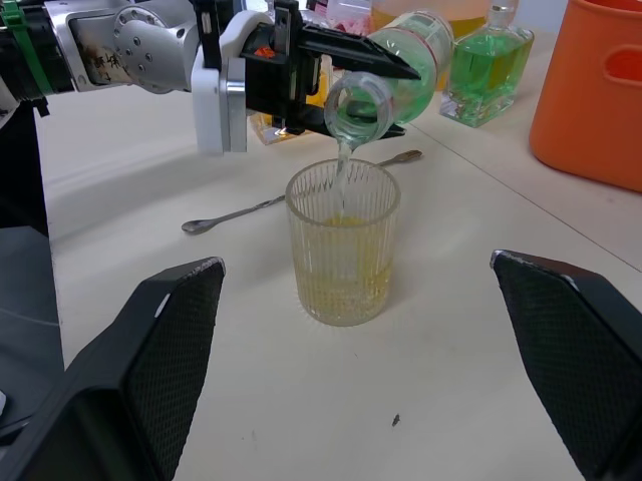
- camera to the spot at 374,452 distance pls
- 21.3cm.
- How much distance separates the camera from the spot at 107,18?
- 25.2cm.
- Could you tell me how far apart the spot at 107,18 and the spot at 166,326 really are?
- 26.6cm.
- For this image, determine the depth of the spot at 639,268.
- 30.0cm.
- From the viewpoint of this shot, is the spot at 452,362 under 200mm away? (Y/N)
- N.
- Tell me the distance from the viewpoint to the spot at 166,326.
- 6.9cm.
